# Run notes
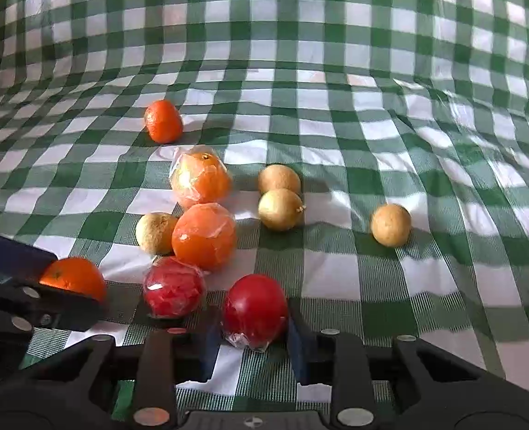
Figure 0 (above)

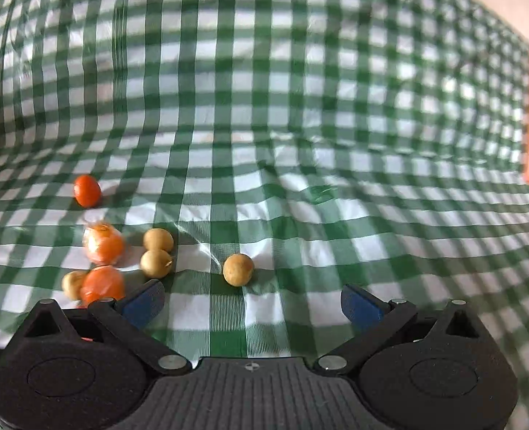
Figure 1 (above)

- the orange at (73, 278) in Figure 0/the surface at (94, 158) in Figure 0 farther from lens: surface at (94, 158) in Figure 0
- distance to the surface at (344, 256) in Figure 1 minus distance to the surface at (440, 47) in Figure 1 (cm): -13.2
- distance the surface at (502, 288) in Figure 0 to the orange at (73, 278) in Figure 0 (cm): 24.0
